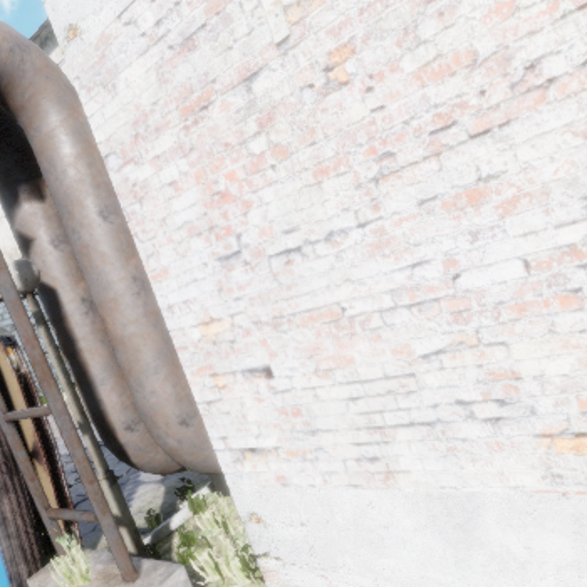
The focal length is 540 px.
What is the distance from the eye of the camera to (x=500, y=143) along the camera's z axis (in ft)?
8.14

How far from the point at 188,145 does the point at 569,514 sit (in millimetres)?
2859

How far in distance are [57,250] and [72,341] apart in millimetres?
896

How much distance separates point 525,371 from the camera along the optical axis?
2.64m

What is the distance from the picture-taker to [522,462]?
2.75 metres

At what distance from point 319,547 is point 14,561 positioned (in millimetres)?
3303

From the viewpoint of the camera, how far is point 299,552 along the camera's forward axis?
12.2ft

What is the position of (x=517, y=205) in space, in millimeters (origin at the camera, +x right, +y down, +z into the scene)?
(933, -354, 2502)

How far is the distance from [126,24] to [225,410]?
99.7 inches

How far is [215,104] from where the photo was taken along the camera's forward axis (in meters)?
3.15

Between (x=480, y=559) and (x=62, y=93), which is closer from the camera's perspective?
(x=480, y=559)

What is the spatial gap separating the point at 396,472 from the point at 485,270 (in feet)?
4.20

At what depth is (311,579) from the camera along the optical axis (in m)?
3.74

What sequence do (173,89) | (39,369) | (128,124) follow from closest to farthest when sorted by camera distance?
1. (173,89)
2. (128,124)
3. (39,369)

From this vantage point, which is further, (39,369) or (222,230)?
(39,369)

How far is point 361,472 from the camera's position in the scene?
10.7ft

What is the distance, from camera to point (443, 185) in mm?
2635

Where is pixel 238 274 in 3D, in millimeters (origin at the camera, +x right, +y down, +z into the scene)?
(-358, -104, 3368)

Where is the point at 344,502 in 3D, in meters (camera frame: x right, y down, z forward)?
(0.32, 1.36, 3.40)

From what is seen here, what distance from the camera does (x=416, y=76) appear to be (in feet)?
8.48

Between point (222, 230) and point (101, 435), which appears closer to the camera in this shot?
point (222, 230)

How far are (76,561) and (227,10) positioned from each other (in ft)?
14.0

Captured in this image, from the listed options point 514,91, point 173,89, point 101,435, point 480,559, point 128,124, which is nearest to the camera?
point 514,91
